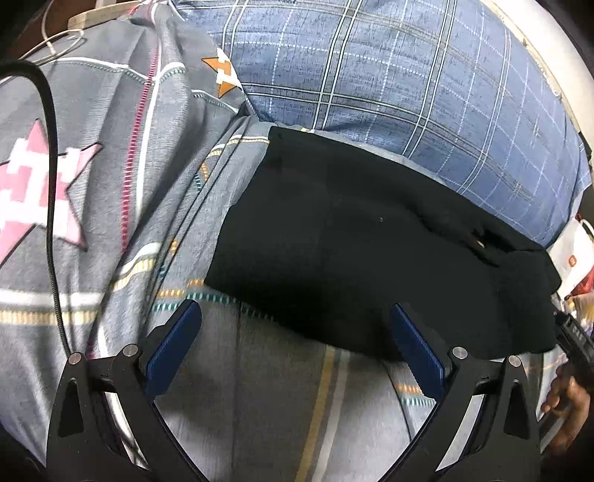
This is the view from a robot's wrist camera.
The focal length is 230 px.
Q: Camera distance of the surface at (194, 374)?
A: 10.2 cm
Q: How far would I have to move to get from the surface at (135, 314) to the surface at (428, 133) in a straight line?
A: 42.2 cm
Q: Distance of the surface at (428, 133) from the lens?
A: 29.2 cm
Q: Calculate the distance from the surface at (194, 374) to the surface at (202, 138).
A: 21.4 cm
